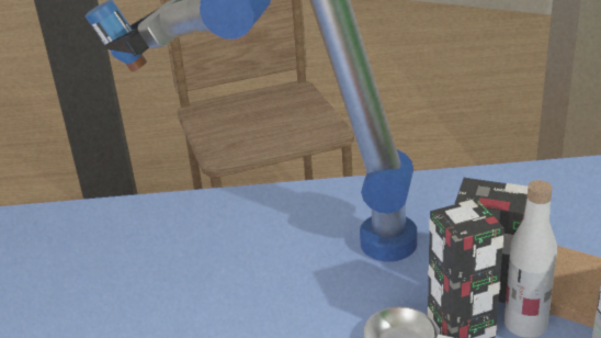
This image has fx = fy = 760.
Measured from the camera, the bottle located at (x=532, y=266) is 0.98 m away.
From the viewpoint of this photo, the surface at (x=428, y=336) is 1.05 m away.
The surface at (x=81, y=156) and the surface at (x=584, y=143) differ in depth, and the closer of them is the surface at (x=584, y=143).
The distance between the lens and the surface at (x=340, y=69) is 1.07 m.
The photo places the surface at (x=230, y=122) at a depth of 2.23 m.
